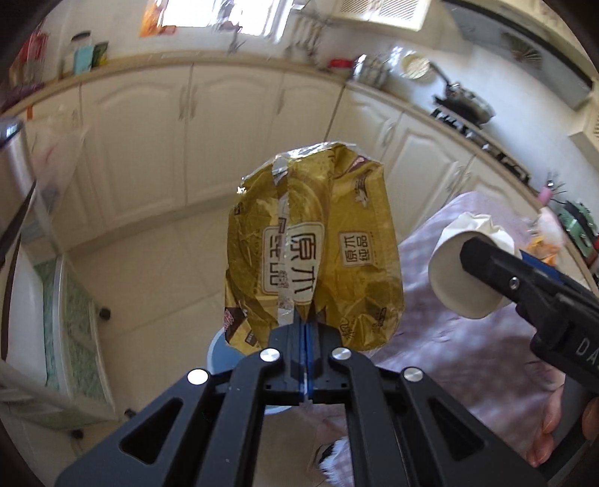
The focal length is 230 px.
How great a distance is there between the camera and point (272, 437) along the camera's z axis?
53.7 centimetres

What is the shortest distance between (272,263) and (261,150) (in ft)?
3.63

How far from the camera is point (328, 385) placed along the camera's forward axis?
2.68 inches

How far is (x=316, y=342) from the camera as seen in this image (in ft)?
0.29

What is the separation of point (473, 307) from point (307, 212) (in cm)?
11.4

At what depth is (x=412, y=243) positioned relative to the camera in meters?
0.32

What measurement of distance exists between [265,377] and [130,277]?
3.233ft

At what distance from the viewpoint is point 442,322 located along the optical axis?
9.47 inches

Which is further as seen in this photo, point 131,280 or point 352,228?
point 131,280

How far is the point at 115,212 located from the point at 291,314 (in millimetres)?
1054

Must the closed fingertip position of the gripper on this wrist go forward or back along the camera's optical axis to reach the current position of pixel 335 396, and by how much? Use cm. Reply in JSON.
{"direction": "back", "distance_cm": 6.4}

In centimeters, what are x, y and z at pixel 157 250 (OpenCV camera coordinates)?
(-64.9, 0.1, 89.1)

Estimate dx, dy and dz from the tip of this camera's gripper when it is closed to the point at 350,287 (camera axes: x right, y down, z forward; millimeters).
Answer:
(29, -13, 3)

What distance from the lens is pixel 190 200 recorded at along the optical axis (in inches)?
40.27

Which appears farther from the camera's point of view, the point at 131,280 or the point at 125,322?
the point at 131,280

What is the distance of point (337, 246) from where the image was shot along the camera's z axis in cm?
13.5

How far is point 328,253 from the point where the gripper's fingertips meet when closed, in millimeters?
36

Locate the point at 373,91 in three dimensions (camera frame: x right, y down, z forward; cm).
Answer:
(37.5, -83.5, 96.3)

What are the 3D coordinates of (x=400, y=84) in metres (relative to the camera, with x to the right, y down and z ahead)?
(0.721, -1.215, 1.248)

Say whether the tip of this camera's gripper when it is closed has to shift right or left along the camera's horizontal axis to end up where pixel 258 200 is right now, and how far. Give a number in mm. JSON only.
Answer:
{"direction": "left", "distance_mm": 27}

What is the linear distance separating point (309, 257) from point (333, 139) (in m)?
1.36

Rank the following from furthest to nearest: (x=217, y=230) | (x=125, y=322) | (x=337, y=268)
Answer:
(x=217, y=230)
(x=125, y=322)
(x=337, y=268)

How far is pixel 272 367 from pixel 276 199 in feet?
0.31

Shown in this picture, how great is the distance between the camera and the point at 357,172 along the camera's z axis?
0.13m

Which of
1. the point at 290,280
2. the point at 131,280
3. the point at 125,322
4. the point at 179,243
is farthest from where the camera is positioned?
the point at 179,243

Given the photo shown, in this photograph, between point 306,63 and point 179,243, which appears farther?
point 306,63

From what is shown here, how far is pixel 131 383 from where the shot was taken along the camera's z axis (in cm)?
50.6
